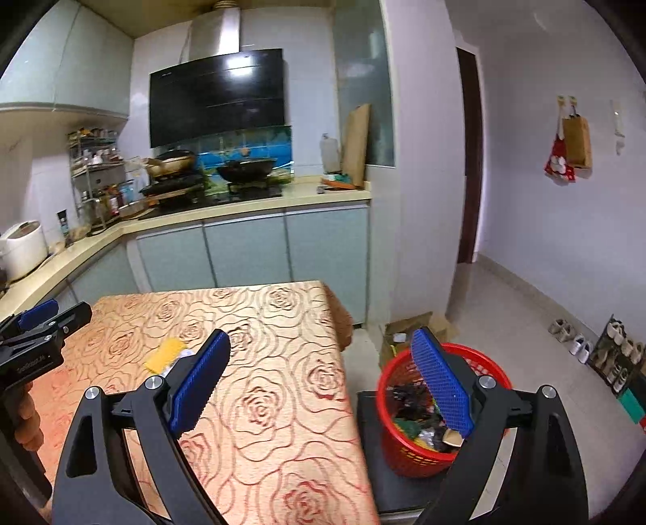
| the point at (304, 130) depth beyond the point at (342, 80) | 22 cm |
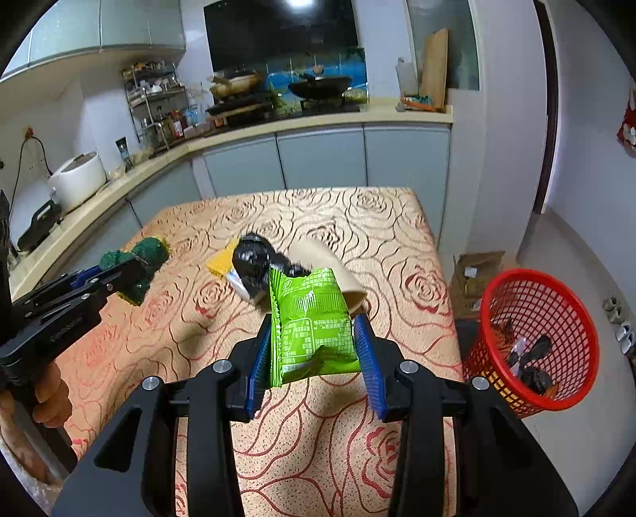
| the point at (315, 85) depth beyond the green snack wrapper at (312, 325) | 77 cm |
